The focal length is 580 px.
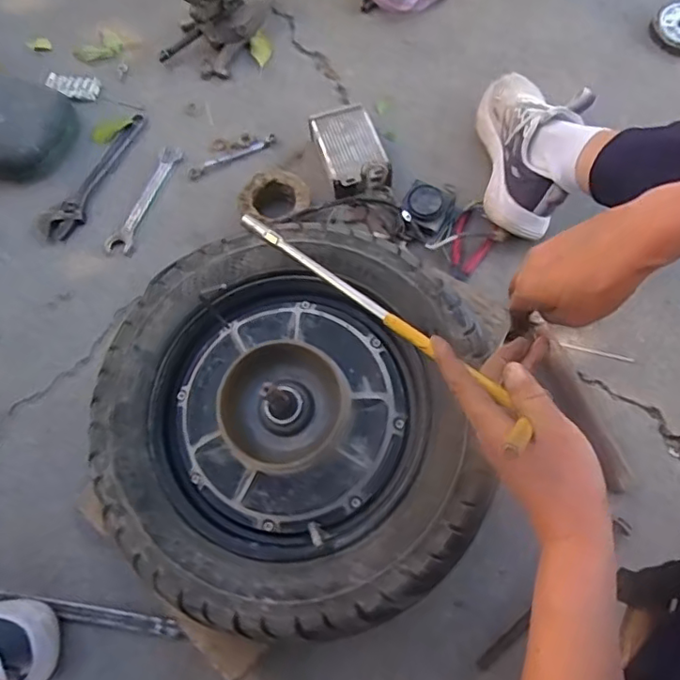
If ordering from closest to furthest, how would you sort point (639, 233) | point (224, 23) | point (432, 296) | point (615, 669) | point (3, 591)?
1. point (615, 669)
2. point (639, 233)
3. point (432, 296)
4. point (3, 591)
5. point (224, 23)

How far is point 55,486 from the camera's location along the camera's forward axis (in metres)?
0.714

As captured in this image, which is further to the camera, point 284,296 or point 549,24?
point 549,24

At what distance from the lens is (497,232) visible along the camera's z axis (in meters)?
0.758

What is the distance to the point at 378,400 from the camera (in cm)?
53.9

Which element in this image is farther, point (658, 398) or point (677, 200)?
point (658, 398)

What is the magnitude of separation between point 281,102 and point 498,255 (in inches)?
16.22

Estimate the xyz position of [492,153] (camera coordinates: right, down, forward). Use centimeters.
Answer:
(21.0, -25.6, 79.3)

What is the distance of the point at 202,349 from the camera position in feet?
1.921

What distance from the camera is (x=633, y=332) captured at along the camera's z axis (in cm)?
72.9

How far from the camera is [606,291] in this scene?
385 millimetres

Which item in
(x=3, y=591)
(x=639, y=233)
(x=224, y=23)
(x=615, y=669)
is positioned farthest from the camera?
(x=224, y=23)

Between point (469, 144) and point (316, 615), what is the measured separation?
0.670 metres

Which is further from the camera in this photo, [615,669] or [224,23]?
[224,23]

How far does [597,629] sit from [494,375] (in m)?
0.173

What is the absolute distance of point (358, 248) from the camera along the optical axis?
1.888 feet

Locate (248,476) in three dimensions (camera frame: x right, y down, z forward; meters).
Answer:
(-0.084, 0.126, 0.531)

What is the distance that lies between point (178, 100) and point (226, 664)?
0.777 meters

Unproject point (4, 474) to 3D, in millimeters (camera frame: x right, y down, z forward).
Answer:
(-416, 167, 716)

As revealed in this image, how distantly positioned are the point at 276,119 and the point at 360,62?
0.167 meters

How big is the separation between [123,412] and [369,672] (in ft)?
1.199

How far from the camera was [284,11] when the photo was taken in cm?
94.9

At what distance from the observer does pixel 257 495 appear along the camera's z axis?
0.526 metres
